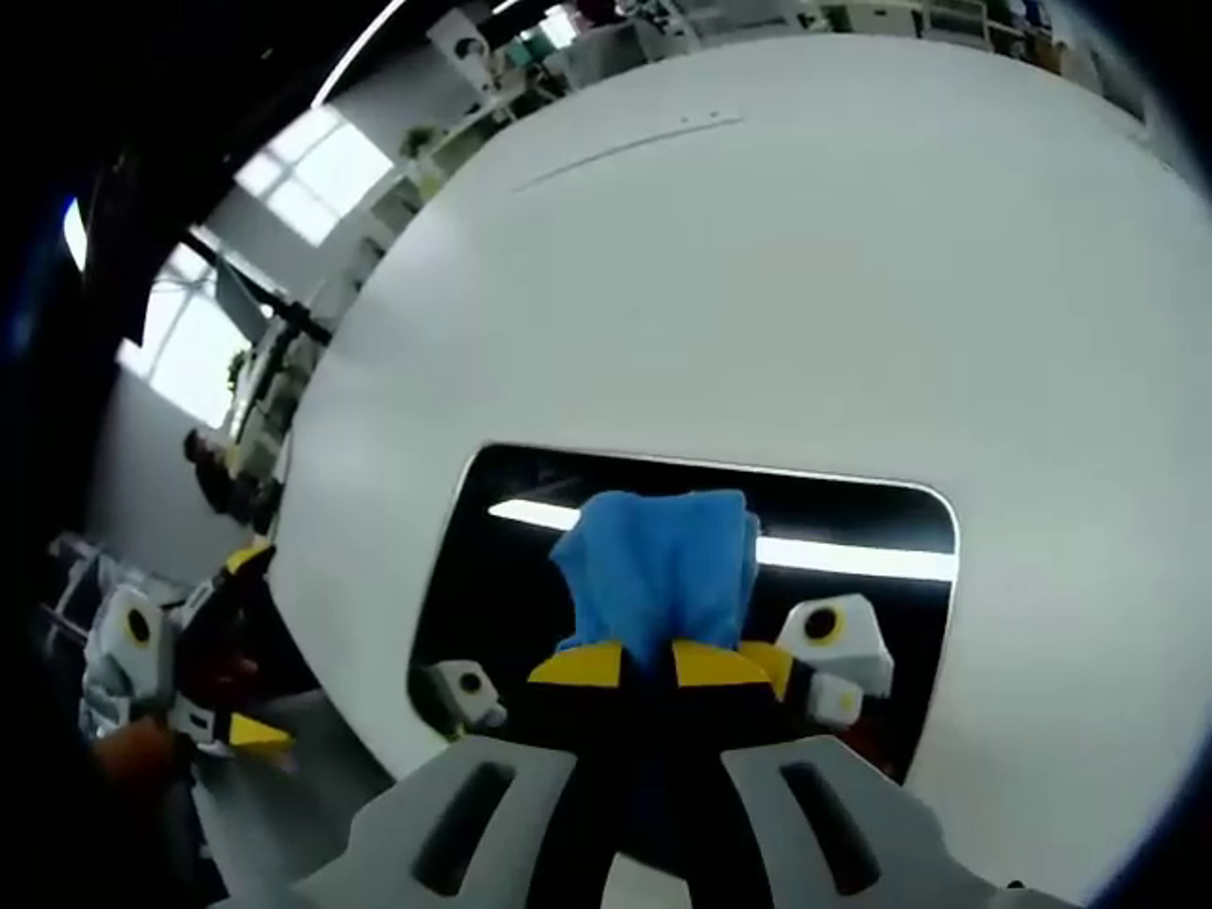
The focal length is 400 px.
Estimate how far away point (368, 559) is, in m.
0.245
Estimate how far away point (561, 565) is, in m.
0.127
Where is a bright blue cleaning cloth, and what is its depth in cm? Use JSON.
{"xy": [658, 569], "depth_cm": 11.4}
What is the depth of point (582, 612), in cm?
11.9
